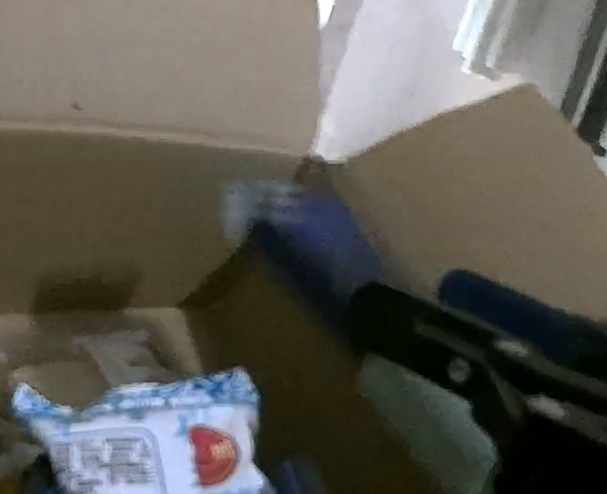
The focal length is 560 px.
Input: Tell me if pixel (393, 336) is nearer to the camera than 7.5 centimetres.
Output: No
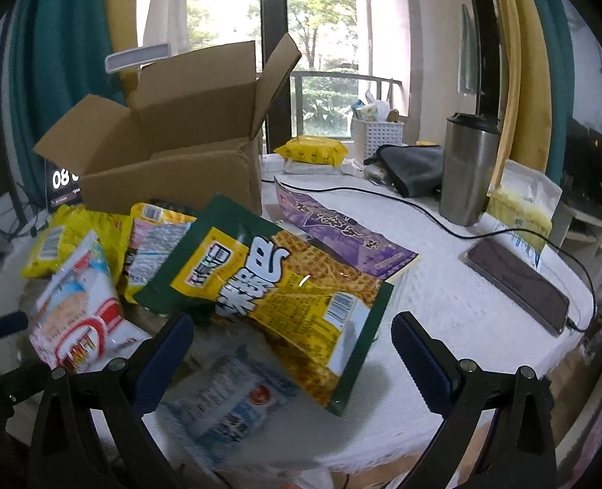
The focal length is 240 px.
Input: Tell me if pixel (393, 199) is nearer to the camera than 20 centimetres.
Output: No
